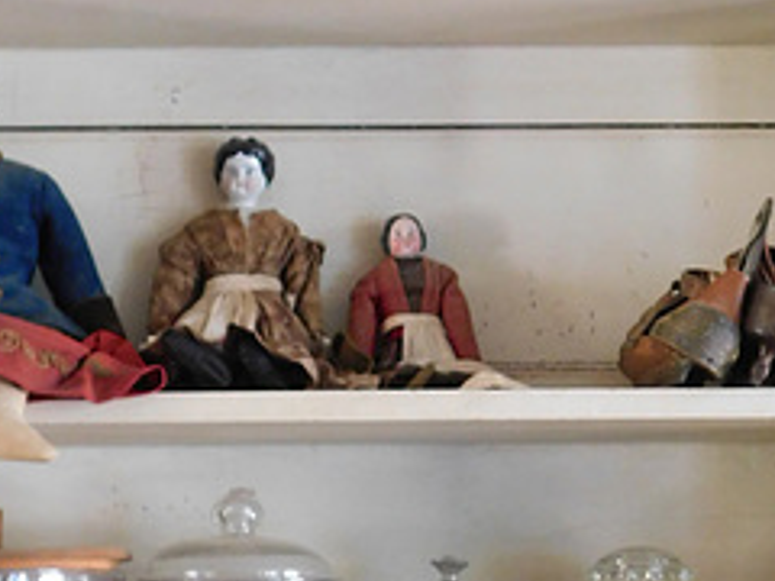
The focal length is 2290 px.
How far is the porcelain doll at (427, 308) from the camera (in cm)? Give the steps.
Edge pixels: (408, 214), (410, 382)
Actual size ≈ 12.2 cm
Size in the image = √((410 - 408)² + (382 - 214)²) = 168 px
Distance = focal length · actual size / size in the image = 2290 · 12.2 / 168 = 166.3 cm
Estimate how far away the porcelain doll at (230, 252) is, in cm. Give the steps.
Edge pixels: (236, 136), (236, 391)
Actual size ≈ 18.3 cm
Size in the image = 391 - 136 = 255 px
Distance = focal length · actual size / size in the image = 2290 · 18.3 / 255 = 164.3 cm
